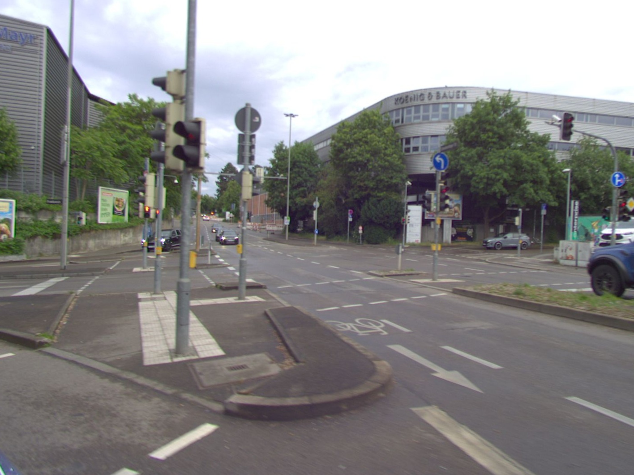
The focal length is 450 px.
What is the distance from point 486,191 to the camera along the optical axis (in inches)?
1619

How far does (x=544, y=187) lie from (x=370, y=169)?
19.2 m

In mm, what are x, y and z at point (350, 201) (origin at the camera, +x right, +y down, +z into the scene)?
(3977, -3995, 51061)

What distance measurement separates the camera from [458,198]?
4622 centimetres

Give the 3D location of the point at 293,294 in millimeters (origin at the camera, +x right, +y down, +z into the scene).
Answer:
(-586, 1433, 11616)

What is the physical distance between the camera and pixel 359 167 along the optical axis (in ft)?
179

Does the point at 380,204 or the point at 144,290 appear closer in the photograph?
the point at 144,290

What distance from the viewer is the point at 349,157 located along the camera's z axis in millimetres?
47806

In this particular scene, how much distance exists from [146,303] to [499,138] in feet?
134

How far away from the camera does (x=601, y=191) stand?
42823 mm

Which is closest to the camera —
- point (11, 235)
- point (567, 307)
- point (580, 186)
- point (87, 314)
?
point (567, 307)

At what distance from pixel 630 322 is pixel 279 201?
2556 inches

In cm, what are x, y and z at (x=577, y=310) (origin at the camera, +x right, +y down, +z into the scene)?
(464, 126, 766)

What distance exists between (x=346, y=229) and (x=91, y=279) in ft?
135

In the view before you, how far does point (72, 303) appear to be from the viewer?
10.9 m

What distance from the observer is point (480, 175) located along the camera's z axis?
40296mm

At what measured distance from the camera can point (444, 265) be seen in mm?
22373

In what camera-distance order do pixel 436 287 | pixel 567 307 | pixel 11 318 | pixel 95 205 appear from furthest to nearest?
pixel 95 205
pixel 436 287
pixel 11 318
pixel 567 307

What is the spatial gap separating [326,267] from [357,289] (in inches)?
358

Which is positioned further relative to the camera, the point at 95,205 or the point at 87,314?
the point at 95,205

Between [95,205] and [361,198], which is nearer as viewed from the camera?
[95,205]

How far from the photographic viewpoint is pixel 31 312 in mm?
9176

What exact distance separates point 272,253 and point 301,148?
40.8m
